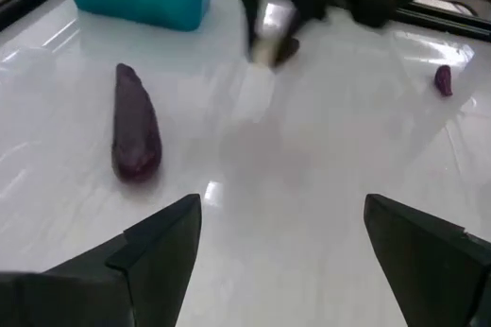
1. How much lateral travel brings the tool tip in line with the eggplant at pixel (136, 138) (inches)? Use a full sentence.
The TCP must translate sideways to align with the eggplant at pixel (136, 138), by 4.3 inches to the left.
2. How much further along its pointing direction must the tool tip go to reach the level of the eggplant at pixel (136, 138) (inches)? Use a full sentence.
Counting only the direction the gripper points, the eggplant at pixel (136, 138) is ahead of the jaw tips by 5.8 inches.
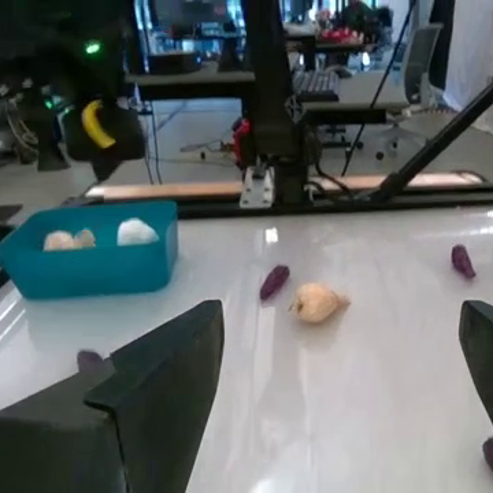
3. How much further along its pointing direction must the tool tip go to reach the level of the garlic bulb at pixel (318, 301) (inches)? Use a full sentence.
Counting only the direction the gripper points, the garlic bulb at pixel (318, 301) is ahead of the jaw tips by 12.0 inches.
